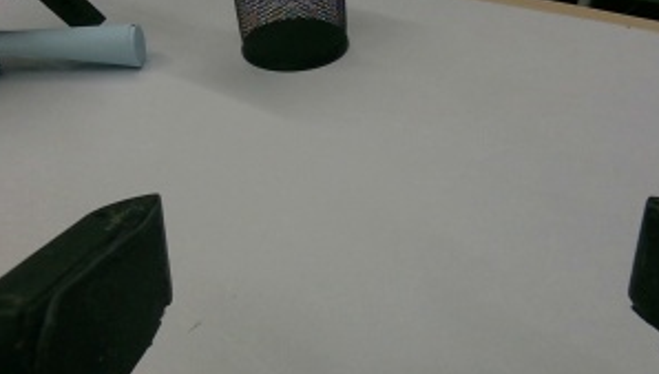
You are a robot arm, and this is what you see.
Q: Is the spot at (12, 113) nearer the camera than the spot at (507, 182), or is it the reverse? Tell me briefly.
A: The spot at (507, 182), by the look of it.
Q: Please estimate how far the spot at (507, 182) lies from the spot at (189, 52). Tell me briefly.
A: Around 266 millimetres, point to point.
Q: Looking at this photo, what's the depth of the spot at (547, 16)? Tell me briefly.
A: Depth: 398 millimetres.
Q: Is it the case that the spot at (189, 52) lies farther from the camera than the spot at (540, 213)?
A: Yes
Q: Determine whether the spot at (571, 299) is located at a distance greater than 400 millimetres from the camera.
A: No
